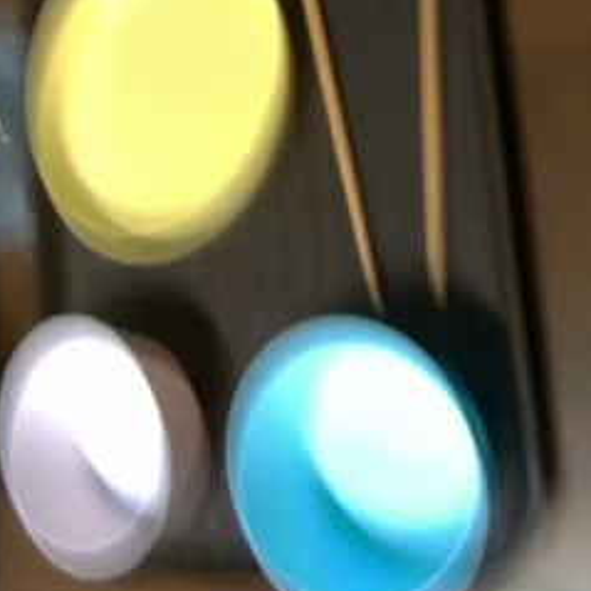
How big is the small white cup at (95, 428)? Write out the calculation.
True size ≈ 13.0 cm
Edge pixels: (52, 321), (145, 553)
Size in the image = √((145 − 52)² + (553 − 321)²) = 250 px
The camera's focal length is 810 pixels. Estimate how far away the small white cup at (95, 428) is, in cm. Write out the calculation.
Distance from the camera = focal length × true size / size in the image = 810 × 13.0 / 250 = 42.1 cm
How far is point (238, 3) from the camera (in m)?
0.433
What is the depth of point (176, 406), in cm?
40.8
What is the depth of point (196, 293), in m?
0.440
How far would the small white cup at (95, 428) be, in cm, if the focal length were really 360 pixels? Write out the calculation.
Distance from the camera = focal length × true size / size in the image = 360 × 13.0 / 250 = 18.7 cm
